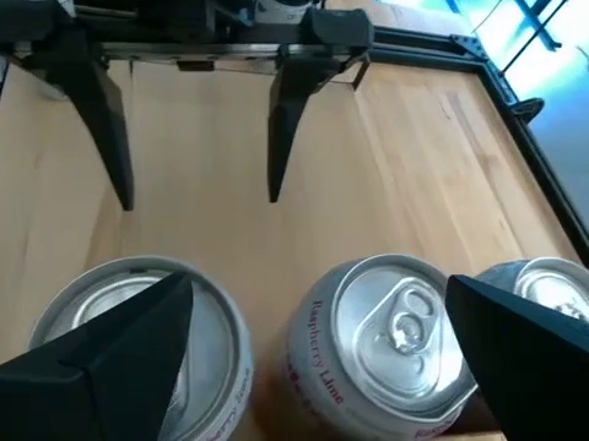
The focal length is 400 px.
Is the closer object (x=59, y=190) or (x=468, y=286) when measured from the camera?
(x=468, y=286)

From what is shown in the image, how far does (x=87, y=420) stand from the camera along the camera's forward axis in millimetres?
59

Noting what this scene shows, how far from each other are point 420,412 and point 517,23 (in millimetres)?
3409

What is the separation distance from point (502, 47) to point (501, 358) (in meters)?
3.051

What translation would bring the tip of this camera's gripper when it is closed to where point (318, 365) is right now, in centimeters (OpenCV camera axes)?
(-0.3, 2.6, 1.2)

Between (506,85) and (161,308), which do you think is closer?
(161,308)

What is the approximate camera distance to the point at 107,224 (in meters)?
0.400

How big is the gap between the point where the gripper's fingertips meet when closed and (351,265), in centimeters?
3.0

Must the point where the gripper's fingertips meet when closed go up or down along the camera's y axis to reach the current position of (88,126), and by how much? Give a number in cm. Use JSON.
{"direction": "up", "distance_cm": 6.4}

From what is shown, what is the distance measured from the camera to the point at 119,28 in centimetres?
18.9

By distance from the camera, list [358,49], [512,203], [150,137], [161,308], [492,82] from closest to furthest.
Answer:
[161,308] < [358,49] < [150,137] < [512,203] < [492,82]

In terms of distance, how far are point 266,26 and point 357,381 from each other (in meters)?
0.178

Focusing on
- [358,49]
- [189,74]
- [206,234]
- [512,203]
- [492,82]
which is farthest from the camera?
[492,82]

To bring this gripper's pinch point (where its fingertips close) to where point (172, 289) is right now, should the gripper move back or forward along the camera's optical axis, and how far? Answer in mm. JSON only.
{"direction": "back", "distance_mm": 17}

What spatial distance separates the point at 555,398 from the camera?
2.76 inches

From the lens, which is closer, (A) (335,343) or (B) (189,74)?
(A) (335,343)

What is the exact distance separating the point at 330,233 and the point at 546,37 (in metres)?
3.363

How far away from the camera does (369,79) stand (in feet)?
2.084

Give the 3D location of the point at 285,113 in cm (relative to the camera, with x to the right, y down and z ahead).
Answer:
(-0.5, -5.6, 20.8)

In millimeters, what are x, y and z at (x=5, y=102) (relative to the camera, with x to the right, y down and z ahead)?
(-325, -133, 441)

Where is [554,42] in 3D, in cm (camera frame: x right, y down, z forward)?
(184.2, -126.8, 279.9)

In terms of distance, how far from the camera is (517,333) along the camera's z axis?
3.12 inches

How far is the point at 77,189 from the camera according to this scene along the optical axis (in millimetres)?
411

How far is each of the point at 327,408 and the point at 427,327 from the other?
0.041 m

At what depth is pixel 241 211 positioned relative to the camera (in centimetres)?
27.6

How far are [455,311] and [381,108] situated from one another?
54.6 centimetres

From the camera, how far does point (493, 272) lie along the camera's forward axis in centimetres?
16.3
